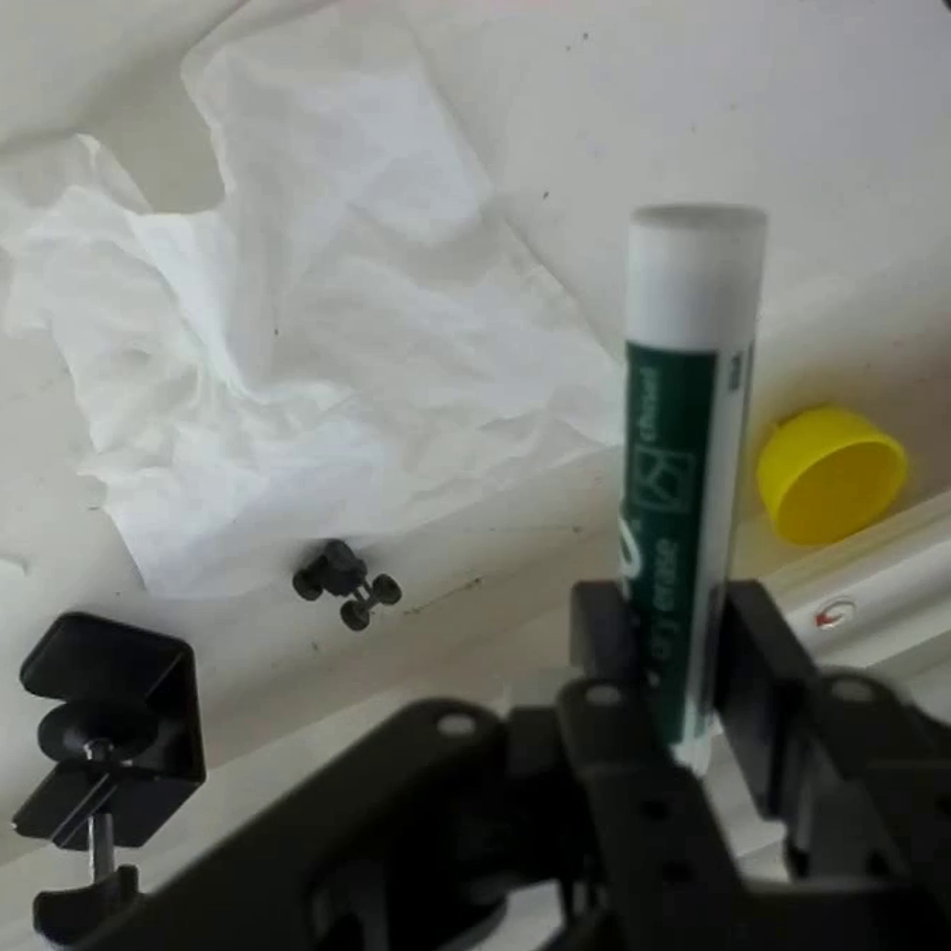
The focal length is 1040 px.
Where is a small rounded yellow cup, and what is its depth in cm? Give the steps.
Pixel: (834, 476)
Endpoints: (762, 507), (891, 438)
Size in the image = √((891 − 762)² + (507 − 438)²) = 146 px
Physical size ≈ 5.8 cm
Distance = focal length × physical size / size in the image = 1040 × 5.8 / 146 = 41.3 cm
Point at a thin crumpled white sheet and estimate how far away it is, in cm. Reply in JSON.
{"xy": [356, 320], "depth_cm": 33.9}
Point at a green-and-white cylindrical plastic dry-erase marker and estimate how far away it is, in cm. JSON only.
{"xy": [693, 366], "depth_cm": 13.6}
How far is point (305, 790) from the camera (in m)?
0.11
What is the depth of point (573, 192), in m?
0.33
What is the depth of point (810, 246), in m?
0.37
